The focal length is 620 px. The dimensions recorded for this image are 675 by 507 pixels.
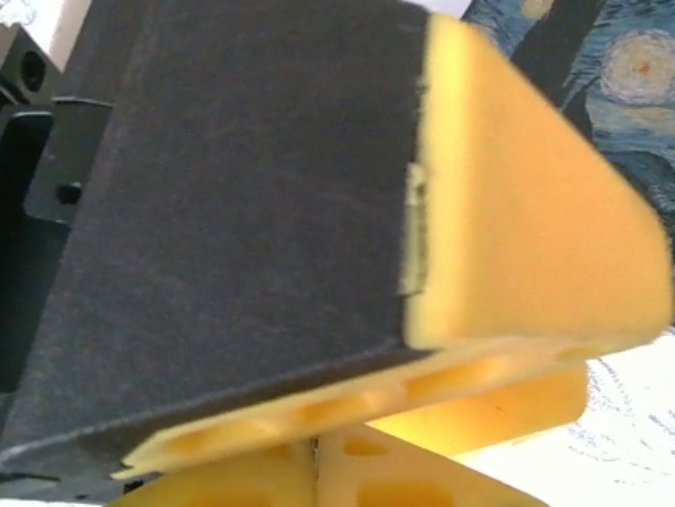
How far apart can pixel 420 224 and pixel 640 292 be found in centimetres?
2.9

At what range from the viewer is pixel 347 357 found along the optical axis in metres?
0.046

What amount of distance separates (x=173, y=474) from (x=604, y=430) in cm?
20.8

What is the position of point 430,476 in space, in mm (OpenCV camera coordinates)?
(11, 26, 74)

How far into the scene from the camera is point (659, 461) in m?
0.231

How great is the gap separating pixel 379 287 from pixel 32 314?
0.047 meters

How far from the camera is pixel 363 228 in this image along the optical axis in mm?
50

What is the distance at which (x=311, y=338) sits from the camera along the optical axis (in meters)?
0.047

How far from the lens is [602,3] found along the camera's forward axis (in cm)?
19.0

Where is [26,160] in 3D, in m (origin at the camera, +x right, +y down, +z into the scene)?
(-0.040, -0.012, 0.076)

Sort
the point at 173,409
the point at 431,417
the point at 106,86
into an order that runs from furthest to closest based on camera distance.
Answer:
the point at 431,417
the point at 106,86
the point at 173,409

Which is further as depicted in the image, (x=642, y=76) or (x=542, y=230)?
(x=642, y=76)

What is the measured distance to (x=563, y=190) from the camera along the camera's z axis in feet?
0.194

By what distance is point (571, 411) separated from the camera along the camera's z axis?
12.2 cm

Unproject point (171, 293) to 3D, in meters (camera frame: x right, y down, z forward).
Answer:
(-0.013, 0.003, 0.049)

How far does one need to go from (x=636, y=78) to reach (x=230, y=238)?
0.171m

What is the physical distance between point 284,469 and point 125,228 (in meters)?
0.039

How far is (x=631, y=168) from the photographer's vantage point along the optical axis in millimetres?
179

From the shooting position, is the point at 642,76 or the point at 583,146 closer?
the point at 583,146

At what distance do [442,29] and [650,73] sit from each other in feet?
0.500

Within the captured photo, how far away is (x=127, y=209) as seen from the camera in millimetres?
51

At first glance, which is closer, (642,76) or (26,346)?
(26,346)

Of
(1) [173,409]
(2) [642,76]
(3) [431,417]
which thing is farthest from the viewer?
(2) [642,76]
